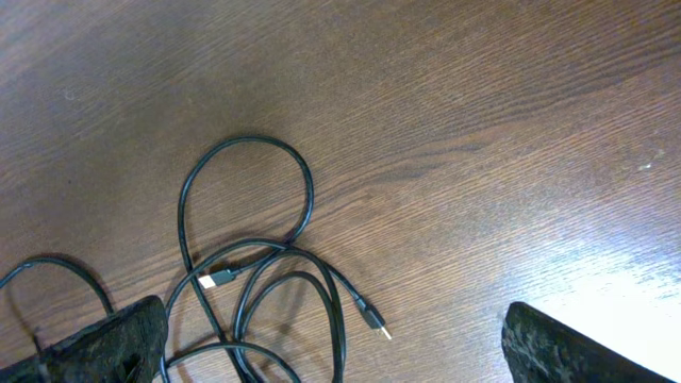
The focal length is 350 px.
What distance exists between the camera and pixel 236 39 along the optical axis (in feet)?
1.032

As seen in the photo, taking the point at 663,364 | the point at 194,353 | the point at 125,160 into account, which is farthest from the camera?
the point at 125,160

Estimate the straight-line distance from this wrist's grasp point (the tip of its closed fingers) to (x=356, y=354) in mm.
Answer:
219

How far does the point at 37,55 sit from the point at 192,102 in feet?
0.625

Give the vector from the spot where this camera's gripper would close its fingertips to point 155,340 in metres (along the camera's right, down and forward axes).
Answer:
(-0.047, 0.004, -0.006)

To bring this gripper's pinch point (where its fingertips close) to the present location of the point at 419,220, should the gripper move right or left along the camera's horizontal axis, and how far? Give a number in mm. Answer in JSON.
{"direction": "right", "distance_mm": 67}

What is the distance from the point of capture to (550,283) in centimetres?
26.0

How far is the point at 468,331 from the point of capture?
0.271 m

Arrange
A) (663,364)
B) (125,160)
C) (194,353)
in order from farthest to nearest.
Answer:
(125,160)
(194,353)
(663,364)

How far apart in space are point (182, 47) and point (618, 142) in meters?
0.376

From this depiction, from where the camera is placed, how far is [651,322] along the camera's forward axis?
0.811 ft

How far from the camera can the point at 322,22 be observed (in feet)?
0.981

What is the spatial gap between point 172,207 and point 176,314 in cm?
9.9

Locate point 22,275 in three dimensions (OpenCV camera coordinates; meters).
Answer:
(-0.327, 0.087, 0.356)

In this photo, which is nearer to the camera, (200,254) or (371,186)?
(371,186)

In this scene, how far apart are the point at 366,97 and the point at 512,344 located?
23.4 centimetres

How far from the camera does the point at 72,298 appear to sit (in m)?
0.343

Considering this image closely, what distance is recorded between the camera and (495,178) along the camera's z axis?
10.60 inches

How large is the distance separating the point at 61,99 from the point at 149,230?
0.557 ft

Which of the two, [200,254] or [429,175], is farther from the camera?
[200,254]

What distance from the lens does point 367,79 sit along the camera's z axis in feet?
0.953

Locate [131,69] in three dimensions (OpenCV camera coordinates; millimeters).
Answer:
(-202, -119, 336)

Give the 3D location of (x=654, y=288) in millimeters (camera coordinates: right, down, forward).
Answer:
(229, 71, 247)

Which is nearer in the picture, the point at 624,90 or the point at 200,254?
the point at 624,90

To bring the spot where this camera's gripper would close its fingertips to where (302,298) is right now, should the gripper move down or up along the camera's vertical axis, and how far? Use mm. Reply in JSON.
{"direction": "down", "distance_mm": 58}

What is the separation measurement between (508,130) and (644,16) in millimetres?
124

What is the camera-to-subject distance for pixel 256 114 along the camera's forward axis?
309 millimetres
